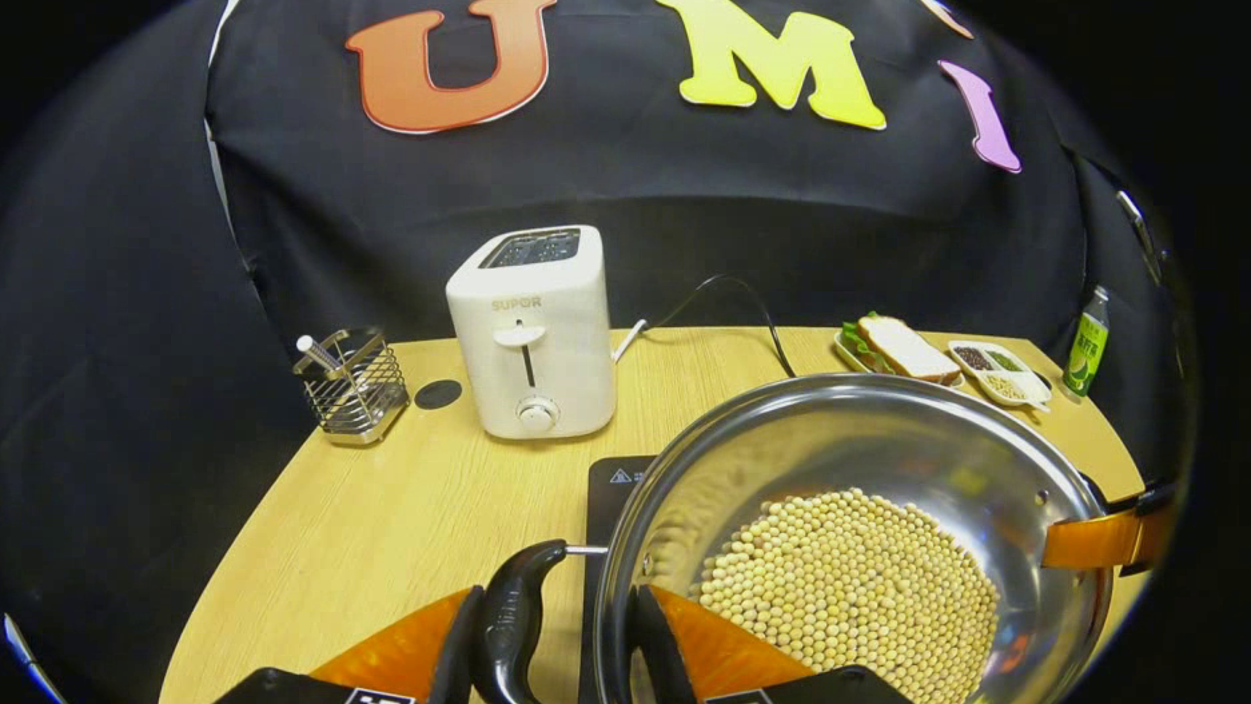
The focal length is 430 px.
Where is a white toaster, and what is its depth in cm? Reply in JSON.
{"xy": [526, 290], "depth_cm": 27.8}
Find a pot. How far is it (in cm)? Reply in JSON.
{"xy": [893, 437], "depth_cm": 19.8}
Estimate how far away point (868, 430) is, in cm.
20.0
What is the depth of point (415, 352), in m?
0.55
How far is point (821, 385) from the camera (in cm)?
19.5
